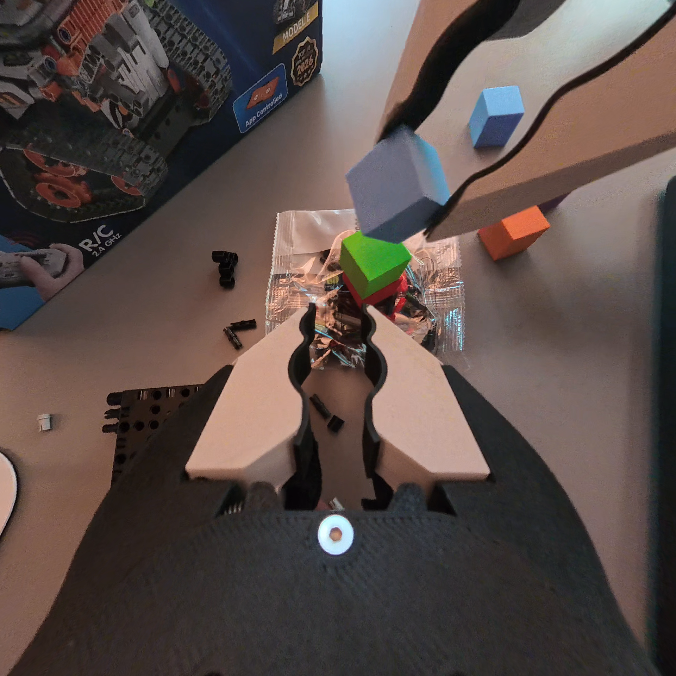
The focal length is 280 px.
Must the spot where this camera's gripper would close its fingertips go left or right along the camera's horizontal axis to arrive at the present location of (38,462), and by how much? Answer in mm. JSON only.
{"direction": "left", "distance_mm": 185}

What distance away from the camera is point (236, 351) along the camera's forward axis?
0.188m

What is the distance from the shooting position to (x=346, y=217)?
0.202 meters

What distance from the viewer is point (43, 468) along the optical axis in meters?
0.174

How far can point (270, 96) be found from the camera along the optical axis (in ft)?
0.725

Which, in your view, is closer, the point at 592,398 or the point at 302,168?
the point at 592,398

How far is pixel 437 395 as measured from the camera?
8.2 cm

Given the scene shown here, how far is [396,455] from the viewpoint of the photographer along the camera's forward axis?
0.067m

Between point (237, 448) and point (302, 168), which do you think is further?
point (302, 168)

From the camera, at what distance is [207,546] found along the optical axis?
48mm

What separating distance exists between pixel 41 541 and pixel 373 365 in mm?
222

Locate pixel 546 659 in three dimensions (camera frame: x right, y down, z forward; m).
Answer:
(0.027, 0.042, 0.037)

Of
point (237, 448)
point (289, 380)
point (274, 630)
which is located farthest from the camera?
point (289, 380)

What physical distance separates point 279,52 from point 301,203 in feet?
0.337

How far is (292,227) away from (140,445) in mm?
164

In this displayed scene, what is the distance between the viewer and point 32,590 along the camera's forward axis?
158 millimetres

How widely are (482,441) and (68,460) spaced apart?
0.233 m

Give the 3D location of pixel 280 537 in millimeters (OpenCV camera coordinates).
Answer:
(-10, 34, 49)

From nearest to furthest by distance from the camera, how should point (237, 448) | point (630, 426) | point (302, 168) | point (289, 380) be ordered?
point (237, 448), point (289, 380), point (630, 426), point (302, 168)

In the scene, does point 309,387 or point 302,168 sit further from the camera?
point 302,168

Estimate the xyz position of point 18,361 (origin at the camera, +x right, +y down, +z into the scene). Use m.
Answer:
(-0.216, 0.016, 0.192)

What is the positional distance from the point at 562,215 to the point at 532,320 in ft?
0.277

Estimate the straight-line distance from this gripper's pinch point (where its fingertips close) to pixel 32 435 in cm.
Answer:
21.0

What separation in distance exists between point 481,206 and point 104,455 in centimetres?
23.6

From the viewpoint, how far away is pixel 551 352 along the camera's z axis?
179 mm

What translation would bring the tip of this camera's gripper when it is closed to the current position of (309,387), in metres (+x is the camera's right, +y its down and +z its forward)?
(-0.018, 0.047, 0.028)

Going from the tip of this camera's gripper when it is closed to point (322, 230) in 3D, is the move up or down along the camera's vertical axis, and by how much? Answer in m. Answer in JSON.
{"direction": "up", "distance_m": 0.060}
